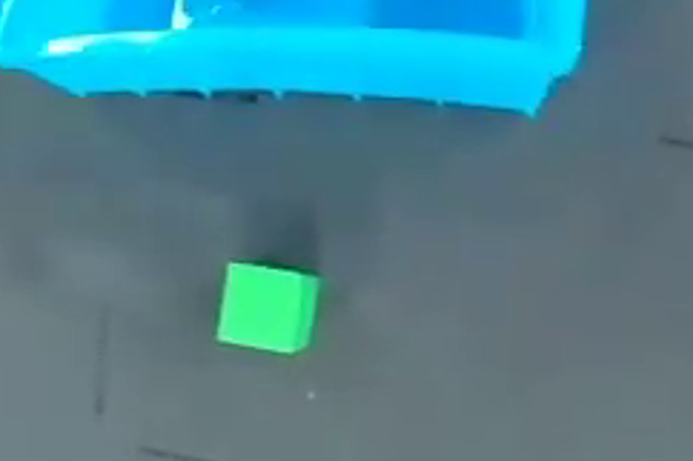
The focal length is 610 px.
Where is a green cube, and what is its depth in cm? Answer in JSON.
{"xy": [267, 304], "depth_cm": 21.9}
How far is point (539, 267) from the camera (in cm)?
24.2
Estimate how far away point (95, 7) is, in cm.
23.9
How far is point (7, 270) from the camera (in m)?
0.255
